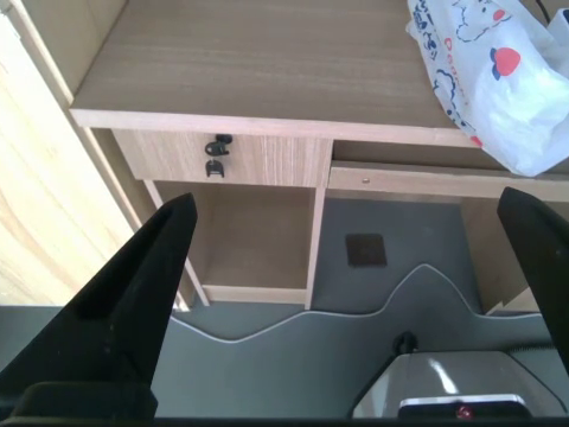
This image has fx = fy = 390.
Prompt: Please identify which of the spot at pixel [255, 346] and the spot at pixel [57, 159] is nearest the camera. Tell me briefly.
Response: Should be the spot at pixel [57, 159].

Prompt: Camera-to-spot at pixel [502, 51] range? (in centimetres) No need to be exact. Tell me briefly.
Response: Approximately 35 cm.

Prompt: camera to the spot at pixel [520, 136] distance pls
(in centimetres) No need to be exact. Tell me briefly.
Response: Somewhere near 37 cm.

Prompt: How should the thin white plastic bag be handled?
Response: Gently, so it doesn't tear

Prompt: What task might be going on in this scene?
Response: Possibly approaching a desk drawer

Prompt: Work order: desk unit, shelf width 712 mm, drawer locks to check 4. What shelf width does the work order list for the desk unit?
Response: The listed shelf width is 712 mm.

Prompt: closest to cam between the spot at pixel [213, 230] and the bag at [498, 71]? Tell me briefly.
Response: Should be the bag at [498, 71].

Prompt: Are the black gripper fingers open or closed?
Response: Open

